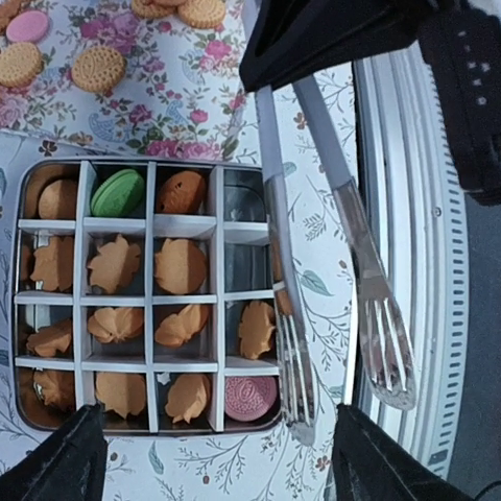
Sweeping right in the camera image, does the gripper travel away from or toward the cookie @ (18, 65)?
(A) away from
(B) toward
(A)
Suppose a robot must pull the cookie, not push it, so it lines up with the image centre. Which side of the cookie should the gripper hold, right or left?
(A) right
(B) left
(A)
